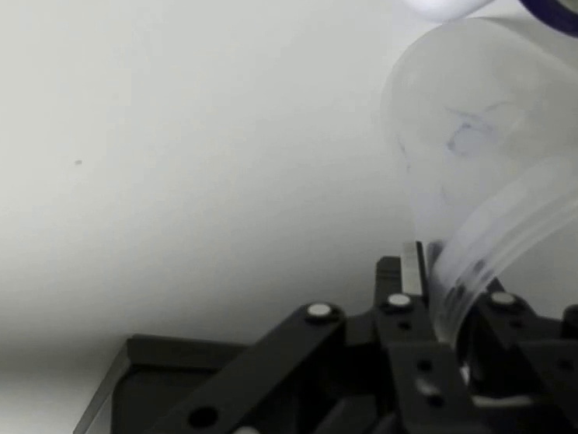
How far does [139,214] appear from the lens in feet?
0.95

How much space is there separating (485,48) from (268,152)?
0.11 m

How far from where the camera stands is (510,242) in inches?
4.99

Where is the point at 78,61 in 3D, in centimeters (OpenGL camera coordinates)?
(-8.4, 6.2, -21.8)

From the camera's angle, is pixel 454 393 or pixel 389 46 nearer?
pixel 454 393

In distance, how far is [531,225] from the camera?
0.12 meters

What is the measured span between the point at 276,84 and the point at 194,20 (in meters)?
0.05

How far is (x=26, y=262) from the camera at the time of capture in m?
0.30

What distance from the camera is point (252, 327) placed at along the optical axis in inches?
15.66

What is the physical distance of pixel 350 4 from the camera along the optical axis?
8.44 inches

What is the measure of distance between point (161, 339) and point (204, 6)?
0.25 metres

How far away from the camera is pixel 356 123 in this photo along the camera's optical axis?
263 mm

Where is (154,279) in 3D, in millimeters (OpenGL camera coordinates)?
(-83, -39, -336)

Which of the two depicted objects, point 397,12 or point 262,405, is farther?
point 397,12

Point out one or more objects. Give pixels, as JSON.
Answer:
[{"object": "transparent cup", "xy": [500, 103]}]

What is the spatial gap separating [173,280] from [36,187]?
10.4 cm

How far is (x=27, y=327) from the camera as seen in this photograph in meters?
0.35

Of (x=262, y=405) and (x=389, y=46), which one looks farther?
(x=389, y=46)
